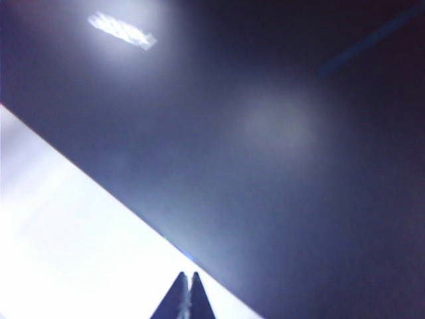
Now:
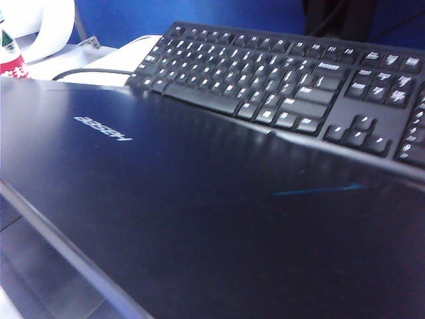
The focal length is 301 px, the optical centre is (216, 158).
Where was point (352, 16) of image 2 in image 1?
out of view
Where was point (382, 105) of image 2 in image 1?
out of view
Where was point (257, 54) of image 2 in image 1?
out of view
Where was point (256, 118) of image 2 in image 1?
out of view
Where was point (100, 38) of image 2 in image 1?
out of view
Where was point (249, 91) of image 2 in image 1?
out of view
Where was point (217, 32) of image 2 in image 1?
out of view
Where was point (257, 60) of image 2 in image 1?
out of view
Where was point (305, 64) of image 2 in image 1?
out of view
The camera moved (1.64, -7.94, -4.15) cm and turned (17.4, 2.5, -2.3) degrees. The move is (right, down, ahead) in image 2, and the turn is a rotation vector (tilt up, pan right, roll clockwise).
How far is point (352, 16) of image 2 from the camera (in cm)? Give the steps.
In image 1: out of view, so can't triangulate
Depth ≈ 34.7 cm
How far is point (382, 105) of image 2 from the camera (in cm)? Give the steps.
In image 1: out of view, so can't triangulate
Depth ≈ 29.8 cm
